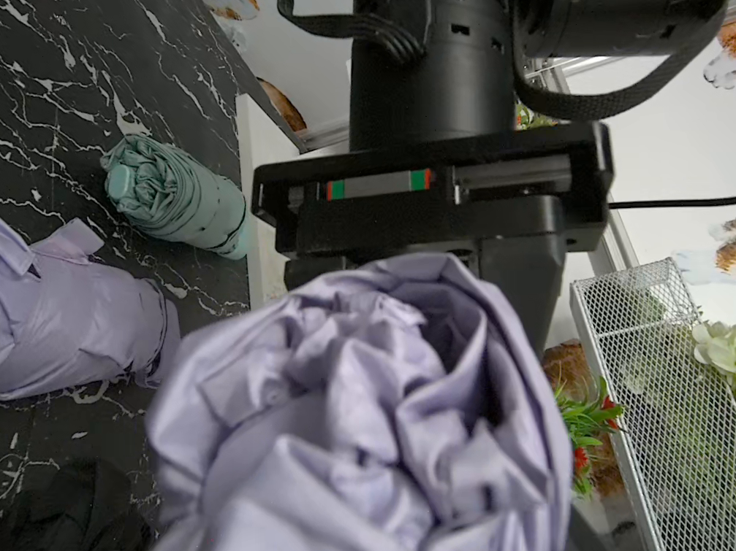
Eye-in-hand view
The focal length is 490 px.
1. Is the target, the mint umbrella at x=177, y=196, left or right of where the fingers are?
My answer: left.
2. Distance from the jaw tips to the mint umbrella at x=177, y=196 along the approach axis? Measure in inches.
The mint umbrella at x=177, y=196 is 9.5 inches ahead.
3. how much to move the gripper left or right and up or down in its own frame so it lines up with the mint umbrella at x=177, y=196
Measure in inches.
Move 5.6 inches left and 1.8 inches down.
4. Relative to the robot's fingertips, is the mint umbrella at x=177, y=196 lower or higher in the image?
In the image, the mint umbrella at x=177, y=196 appears higher than the robot's fingertips.
